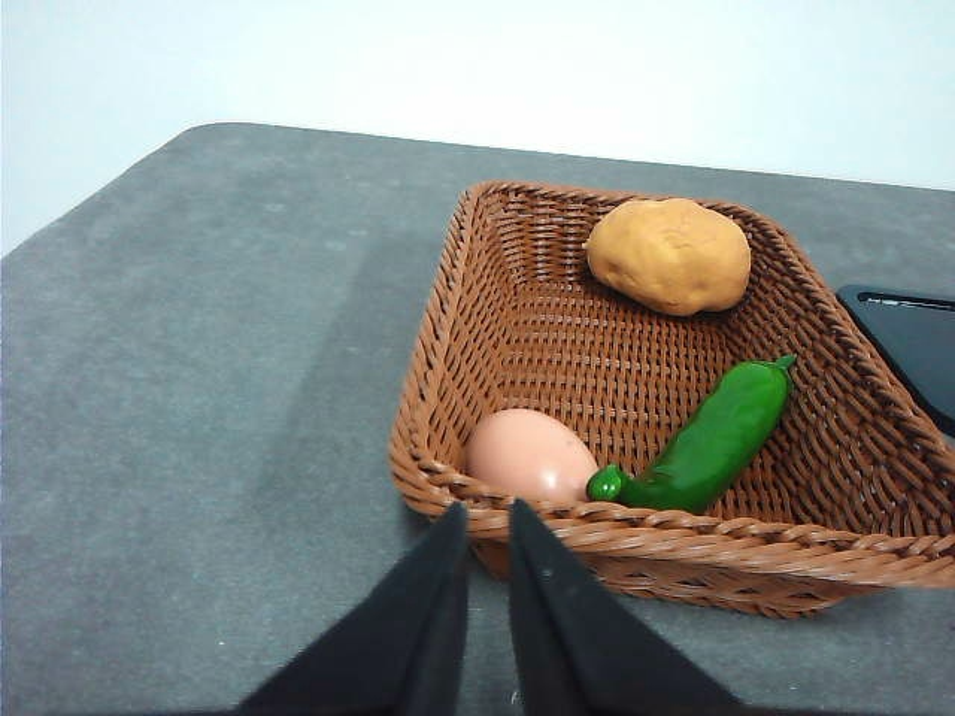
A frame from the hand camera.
[INFO] the orange-yellow fruit at <667, 255> breadth: 9.1 centimeters
[INFO] the green pepper at <711, 440> compared to the orange-yellow fruit at <667, 255>, nearer: the green pepper
[INFO] depth to the pale egg at <528, 457>: 24.2 centimeters
[INFO] the wicker basket at <446, 319> distance to camera: 28.9 centimeters
